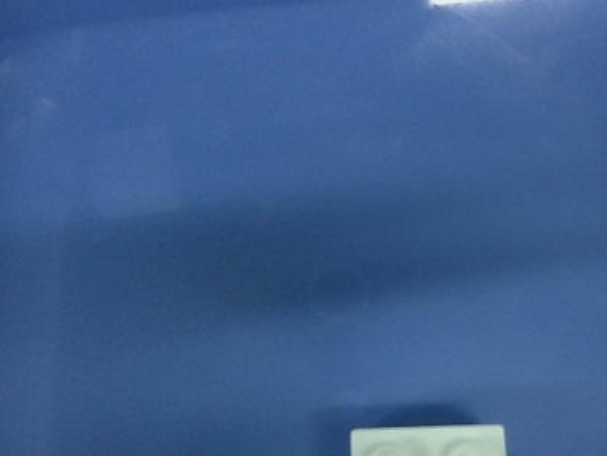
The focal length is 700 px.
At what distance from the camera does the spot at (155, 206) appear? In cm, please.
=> Somewhere near 19.8 cm.
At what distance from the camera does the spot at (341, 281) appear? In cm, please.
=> Somewhere near 18.1 cm.
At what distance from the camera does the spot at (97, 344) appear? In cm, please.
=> Somewhere near 18.3 cm.
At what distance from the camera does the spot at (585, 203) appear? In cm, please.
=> Somewhere near 18.2 cm.
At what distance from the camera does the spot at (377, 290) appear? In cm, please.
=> Somewhere near 17.9 cm.
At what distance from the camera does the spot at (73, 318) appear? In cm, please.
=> Somewhere near 18.6 cm.
